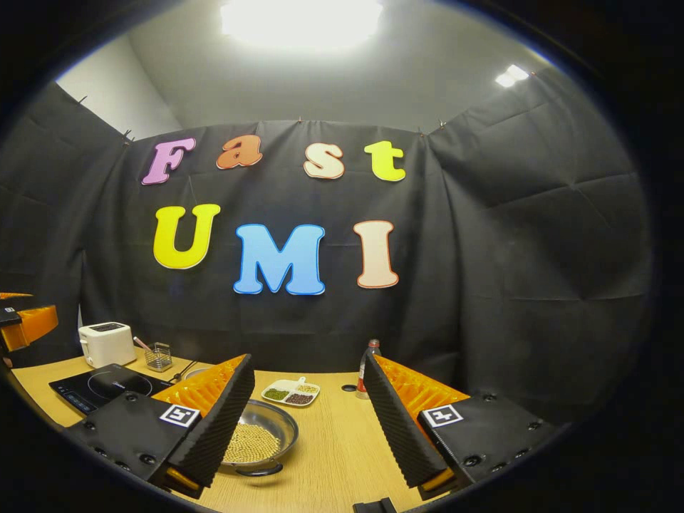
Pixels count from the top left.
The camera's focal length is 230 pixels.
**Estimate the extra distance from the camera to pixel (334,99) compared with pixel (375,248). [millimetres] Digits only.**
628

**How much distance separates the camera from pixel (263,305), in millimetres? Digits only.**
822

**Pixel (363,342) from pixel (263,305), distance, in millimetres? Digits only.**
421

**Does pixel (253,295) lie beyond 1300 mm of the camera? (yes/no)**
No

**i need the depth for pixel (229,338)
[millimetres] Digits only.**
775

**the depth at pixel (188,306), in millimetres? Digits only.**
758

**how far apart pixel (188,306) and pixel (229,338)
[millimetres] Digits only.**
227

